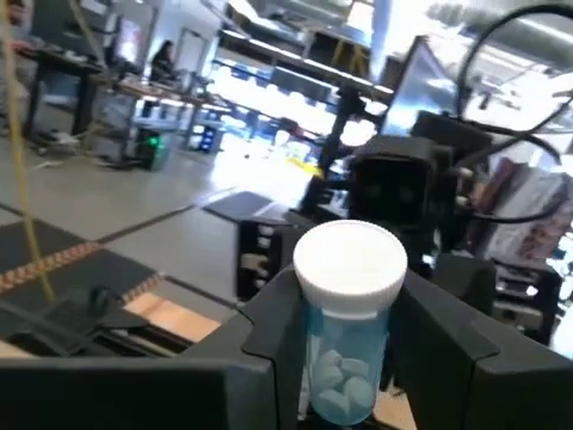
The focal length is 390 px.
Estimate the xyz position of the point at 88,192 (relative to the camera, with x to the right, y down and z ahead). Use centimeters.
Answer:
(-163.5, -18.2, 328.7)

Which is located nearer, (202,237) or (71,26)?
(202,237)

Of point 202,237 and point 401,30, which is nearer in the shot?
point 202,237

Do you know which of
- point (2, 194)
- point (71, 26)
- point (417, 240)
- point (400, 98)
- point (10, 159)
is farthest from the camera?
point (71, 26)

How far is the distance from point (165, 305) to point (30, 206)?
2545 millimetres

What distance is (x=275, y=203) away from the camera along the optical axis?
484.1cm

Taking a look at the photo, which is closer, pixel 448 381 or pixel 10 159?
pixel 448 381

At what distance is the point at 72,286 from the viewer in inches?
82.53

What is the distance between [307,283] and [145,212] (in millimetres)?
3466

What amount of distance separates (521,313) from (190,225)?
334.8 cm

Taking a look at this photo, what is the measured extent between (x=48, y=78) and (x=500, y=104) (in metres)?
4.94

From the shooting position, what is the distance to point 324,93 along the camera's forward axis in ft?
16.50

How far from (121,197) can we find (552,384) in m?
3.71

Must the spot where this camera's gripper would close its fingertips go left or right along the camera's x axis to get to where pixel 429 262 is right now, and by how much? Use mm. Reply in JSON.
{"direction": "right", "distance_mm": 64}

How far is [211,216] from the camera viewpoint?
3.78 metres

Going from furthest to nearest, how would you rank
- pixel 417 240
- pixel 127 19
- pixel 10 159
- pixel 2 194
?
1. pixel 127 19
2. pixel 10 159
3. pixel 2 194
4. pixel 417 240

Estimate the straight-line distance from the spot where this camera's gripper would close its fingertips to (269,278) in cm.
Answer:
14.2

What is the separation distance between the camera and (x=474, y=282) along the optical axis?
181 millimetres

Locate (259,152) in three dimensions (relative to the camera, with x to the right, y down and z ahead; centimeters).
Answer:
(-35.8, -85.0, 530.2)

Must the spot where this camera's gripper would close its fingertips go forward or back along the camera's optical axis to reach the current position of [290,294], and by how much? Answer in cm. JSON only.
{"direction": "back", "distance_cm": 2.5}

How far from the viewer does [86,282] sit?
84.95 inches

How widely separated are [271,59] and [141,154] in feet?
7.14

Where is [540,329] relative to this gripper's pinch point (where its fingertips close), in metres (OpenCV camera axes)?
(0.115, 0.039, 0.081)

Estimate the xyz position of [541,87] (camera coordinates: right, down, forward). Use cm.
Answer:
(296.6, -148.0, 431.8)

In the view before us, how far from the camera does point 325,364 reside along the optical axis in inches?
3.77

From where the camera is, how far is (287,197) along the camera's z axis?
5178mm

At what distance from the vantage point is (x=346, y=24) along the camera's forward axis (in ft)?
15.57
